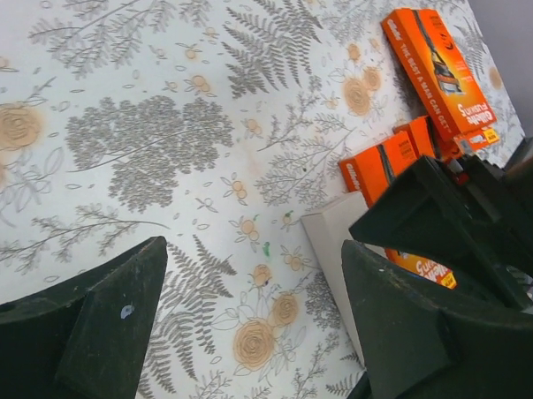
is the white box at 327,225 more right than the gripper fingers
(yes/no)
Yes
Approach-axis distance from fingertips to the orange box at 445,84, please. I need it in mm. Digits only.
304
How far is the orange box at 445,84 laterally from where the fingertips are in mm?
right: 232
how far forward must the claw go to be level with the white box at 327,225
I need it in mm. Digits only.
100
